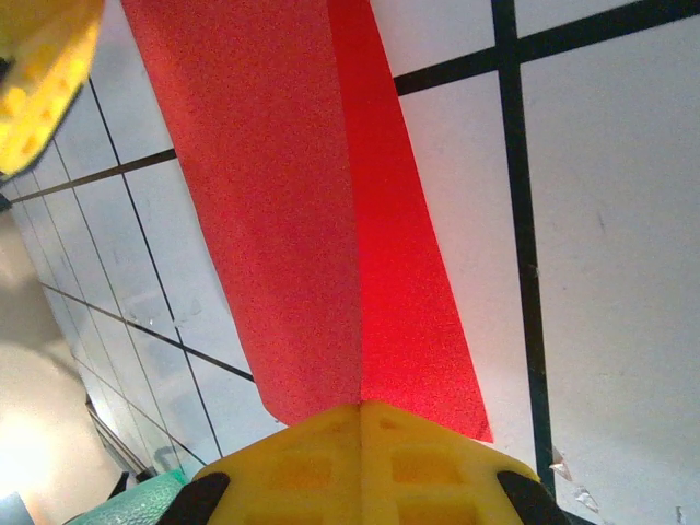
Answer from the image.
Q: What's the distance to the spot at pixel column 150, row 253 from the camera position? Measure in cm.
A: 22.8
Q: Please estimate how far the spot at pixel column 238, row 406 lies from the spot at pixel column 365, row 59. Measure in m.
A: 0.178
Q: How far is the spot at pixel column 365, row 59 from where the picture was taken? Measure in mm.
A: 91
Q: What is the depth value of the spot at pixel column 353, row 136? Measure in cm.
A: 9.9
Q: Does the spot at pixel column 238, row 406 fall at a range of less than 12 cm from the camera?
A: No
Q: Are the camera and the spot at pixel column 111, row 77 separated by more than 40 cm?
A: No
